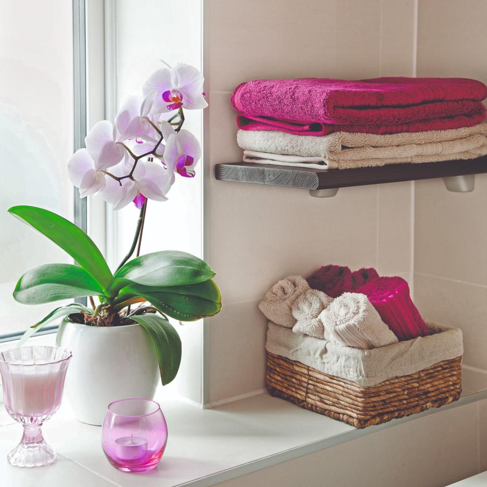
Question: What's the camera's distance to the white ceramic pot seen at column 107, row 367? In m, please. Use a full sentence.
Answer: The range from the camera to the white ceramic pot seen at column 107, row 367 is 1.344 metres.

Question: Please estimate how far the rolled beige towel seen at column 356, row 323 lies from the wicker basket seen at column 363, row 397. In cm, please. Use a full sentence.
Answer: The 3D distance between the rolled beige towel seen at column 356, row 323 and the wicker basket seen at column 363, row 397 comes to 9.6 centimetres.

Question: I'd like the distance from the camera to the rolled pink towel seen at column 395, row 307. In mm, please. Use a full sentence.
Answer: The rolled pink towel seen at column 395, row 307 is at a depth of 1406 millimetres.

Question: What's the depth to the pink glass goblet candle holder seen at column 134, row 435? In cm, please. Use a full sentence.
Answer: The pink glass goblet candle holder seen at column 134, row 435 has a depth from the camera of 125.1 centimetres.

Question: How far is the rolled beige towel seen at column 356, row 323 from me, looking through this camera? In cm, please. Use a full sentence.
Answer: The rolled beige towel seen at column 356, row 323 sits 135.4 centimetres from the camera.

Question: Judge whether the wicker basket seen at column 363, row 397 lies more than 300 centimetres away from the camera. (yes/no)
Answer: No

